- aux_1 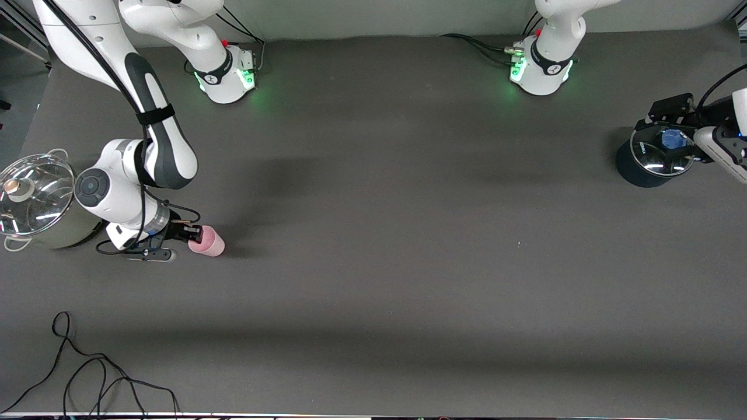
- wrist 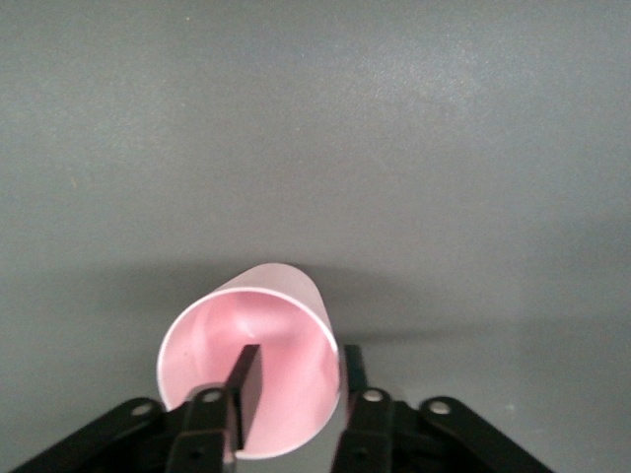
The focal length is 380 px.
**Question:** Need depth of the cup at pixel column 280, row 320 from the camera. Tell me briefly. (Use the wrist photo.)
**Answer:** About 8.8 in.

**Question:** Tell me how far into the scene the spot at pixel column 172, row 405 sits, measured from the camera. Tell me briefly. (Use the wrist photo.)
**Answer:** Somewhere near 5.7 in.

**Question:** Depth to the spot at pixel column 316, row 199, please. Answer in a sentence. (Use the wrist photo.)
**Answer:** I'd say 9.0 in.

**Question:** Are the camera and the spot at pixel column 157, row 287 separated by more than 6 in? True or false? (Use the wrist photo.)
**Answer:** True

